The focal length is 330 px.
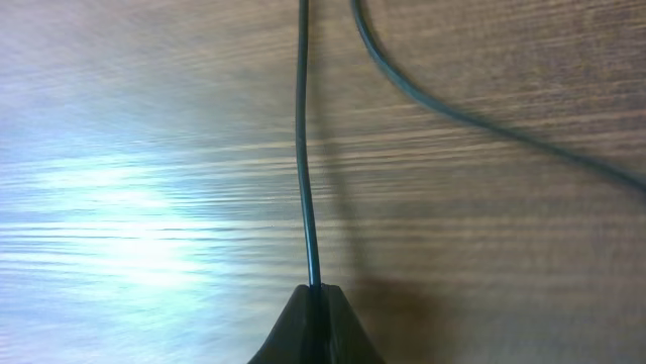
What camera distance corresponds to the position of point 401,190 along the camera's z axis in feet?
0.34

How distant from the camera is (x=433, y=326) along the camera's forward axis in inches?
3.84

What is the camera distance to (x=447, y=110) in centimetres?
10.5

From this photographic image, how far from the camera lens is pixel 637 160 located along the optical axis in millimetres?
91

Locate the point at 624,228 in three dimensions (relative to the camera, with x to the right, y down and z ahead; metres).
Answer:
(0.084, 0.013, 0.090)

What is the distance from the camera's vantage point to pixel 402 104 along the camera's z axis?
109 mm

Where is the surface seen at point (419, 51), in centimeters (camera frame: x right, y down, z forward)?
(3.4, -4.4, 11.1)

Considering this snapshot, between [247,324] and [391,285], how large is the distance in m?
0.05

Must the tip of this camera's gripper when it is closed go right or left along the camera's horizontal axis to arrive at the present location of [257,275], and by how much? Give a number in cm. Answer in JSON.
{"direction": "left", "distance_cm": 2.1}

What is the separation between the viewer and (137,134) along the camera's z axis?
13.3 cm

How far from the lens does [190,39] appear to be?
0.438 feet

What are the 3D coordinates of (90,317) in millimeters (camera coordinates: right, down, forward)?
(-89, 53, 126)

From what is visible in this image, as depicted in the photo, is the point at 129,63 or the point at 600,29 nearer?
the point at 600,29

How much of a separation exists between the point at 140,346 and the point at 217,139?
81 mm

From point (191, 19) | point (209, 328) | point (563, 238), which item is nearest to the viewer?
point (563, 238)

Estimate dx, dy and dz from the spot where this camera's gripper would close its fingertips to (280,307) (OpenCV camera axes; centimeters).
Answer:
(-1.3, 0.7, 1.4)

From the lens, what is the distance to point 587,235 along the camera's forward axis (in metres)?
0.09

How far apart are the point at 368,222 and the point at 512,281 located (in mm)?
45

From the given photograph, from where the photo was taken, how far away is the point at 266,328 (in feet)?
0.36

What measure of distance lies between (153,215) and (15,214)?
7.1 cm

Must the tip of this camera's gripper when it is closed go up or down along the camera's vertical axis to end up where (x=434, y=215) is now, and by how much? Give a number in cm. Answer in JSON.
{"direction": "up", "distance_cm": 2.4}

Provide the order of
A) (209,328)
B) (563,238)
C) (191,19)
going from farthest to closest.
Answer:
(191,19) > (209,328) > (563,238)

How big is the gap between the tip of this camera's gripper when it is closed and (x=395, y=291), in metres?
0.02

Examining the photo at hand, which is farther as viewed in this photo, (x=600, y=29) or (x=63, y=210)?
(x=63, y=210)

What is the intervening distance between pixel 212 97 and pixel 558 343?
0.14 metres

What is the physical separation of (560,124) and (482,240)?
0.04 meters
